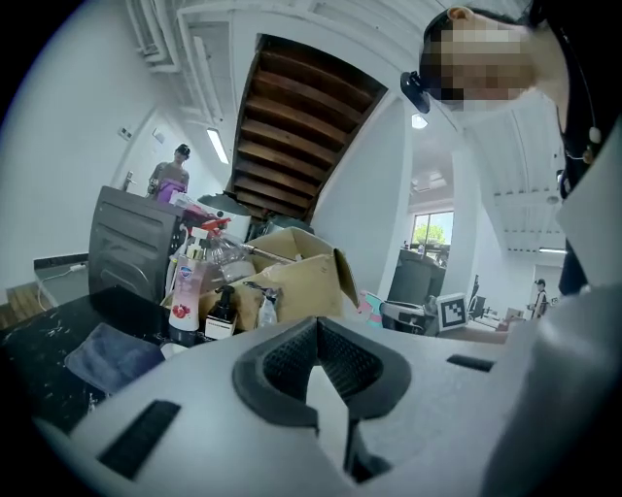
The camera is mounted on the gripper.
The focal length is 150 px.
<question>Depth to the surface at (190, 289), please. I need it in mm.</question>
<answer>roughly 271 millimeters</answer>
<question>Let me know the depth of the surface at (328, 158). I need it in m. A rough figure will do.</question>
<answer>roughly 1.55 meters</answer>
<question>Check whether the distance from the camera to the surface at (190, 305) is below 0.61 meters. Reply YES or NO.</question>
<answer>YES</answer>
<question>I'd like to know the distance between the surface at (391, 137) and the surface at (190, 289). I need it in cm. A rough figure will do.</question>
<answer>roughly 153 centimeters</answer>
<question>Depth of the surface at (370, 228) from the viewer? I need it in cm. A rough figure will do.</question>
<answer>roughly 98 centimeters</answer>
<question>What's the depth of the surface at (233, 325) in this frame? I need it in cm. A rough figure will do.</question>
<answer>roughly 31 centimeters</answer>
